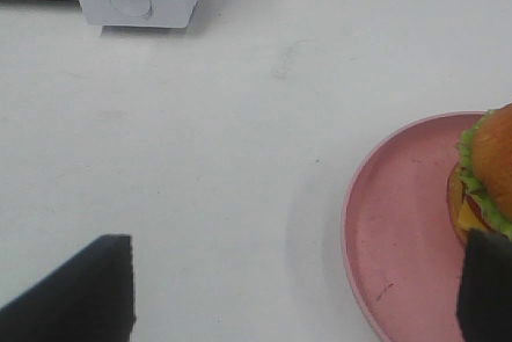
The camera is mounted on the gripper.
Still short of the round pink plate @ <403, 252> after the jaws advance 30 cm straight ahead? No
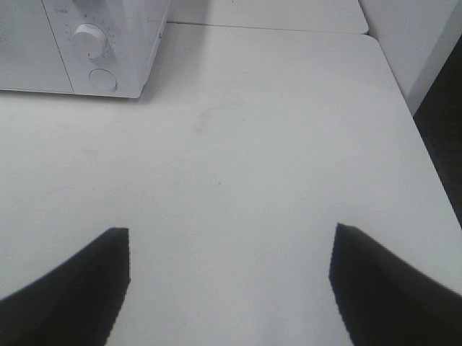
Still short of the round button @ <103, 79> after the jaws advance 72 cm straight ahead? No
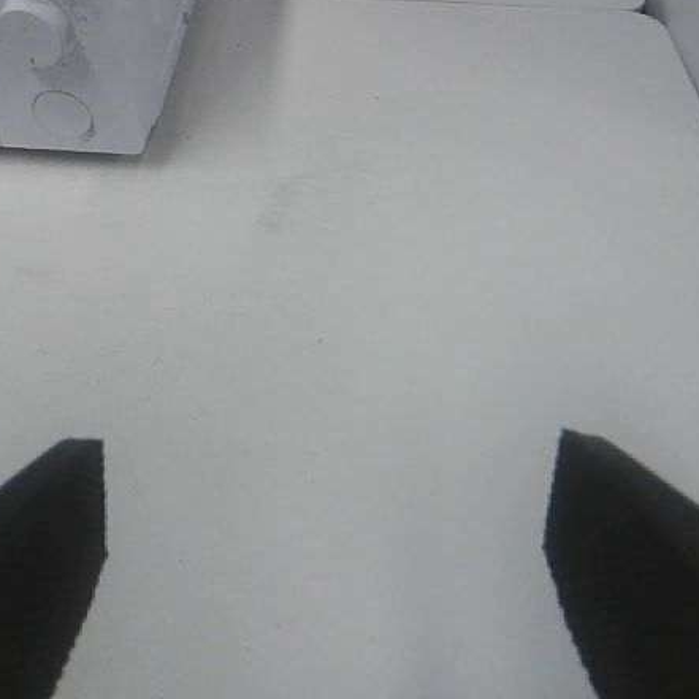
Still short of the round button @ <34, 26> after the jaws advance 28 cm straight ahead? Yes
